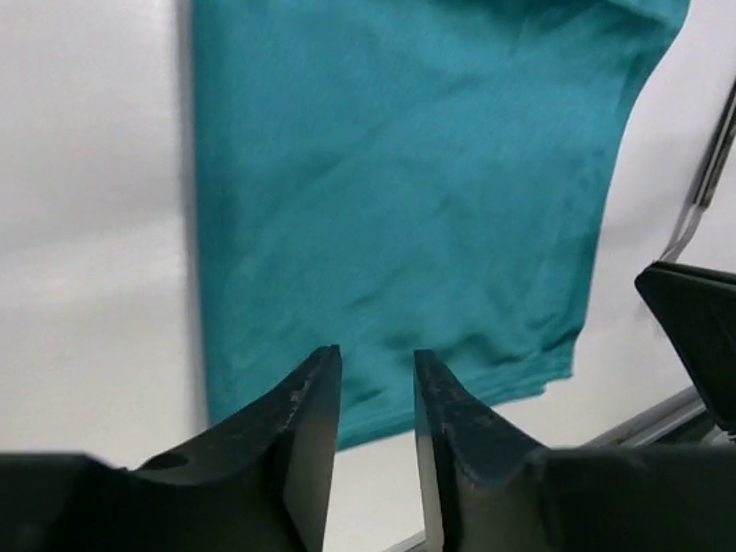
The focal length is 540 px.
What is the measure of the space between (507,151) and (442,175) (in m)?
0.04

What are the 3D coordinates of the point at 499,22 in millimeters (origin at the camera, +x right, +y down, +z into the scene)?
(59, -114, 242)

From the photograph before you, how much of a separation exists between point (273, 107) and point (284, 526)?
159 millimetres

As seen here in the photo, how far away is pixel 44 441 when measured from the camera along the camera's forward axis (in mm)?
199

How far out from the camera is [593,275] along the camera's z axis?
0.35 metres

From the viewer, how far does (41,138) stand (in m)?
0.17

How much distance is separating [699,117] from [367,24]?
273mm

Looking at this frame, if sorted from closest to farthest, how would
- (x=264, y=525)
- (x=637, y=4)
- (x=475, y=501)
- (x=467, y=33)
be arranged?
(x=475, y=501)
(x=264, y=525)
(x=467, y=33)
(x=637, y=4)

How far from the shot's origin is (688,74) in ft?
1.10

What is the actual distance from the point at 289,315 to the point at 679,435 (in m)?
0.47

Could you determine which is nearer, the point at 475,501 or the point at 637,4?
the point at 475,501

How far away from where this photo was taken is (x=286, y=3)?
19.1 cm

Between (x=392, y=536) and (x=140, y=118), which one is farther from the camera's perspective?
(x=392, y=536)

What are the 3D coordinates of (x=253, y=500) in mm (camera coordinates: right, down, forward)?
(-13, 26, 62)

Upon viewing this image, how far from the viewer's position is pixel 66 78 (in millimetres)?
168

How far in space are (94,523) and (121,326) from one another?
0.584ft

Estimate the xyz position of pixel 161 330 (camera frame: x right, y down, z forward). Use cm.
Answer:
(-7.9, 2.1, 20.8)

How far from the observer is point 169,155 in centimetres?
19.0

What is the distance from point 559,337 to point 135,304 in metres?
0.26

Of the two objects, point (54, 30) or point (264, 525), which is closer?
point (264, 525)

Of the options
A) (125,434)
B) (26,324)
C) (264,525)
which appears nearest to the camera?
(264,525)

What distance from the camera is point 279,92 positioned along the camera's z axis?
0.657ft

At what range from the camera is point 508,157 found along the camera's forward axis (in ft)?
0.90
